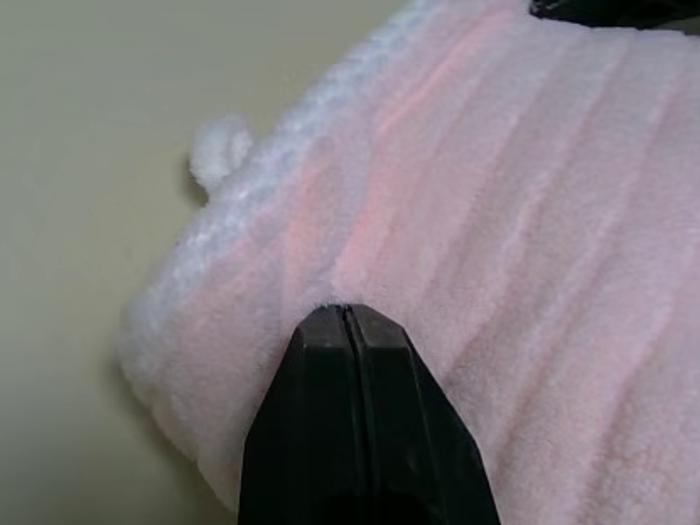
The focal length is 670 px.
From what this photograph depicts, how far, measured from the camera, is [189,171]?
0.18 meters

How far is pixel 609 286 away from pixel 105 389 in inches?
4.75

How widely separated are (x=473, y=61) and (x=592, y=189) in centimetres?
6.4

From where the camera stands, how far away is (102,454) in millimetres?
129

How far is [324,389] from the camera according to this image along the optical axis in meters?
0.12

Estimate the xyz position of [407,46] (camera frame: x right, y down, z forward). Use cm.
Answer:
(1.8, -6.9, 21.5)

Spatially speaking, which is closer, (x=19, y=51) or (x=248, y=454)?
(x=248, y=454)

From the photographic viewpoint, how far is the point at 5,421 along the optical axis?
129 millimetres

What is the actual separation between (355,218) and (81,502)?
0.10m

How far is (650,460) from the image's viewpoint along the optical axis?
14.7 centimetres

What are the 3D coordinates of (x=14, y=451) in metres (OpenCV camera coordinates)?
(-0.067, 0.038, 0.126)

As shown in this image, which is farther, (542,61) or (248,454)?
(542,61)

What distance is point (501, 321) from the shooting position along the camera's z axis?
164 millimetres

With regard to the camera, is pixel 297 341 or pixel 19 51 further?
pixel 19 51

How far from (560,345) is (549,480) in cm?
3.1

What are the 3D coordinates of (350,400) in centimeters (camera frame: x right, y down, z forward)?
(0.0, 2.5, 12.1)

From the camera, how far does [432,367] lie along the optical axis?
161 mm

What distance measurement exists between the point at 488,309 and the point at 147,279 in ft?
0.27

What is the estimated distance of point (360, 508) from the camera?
102mm

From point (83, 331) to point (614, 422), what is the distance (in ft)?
0.39

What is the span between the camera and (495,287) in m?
0.17
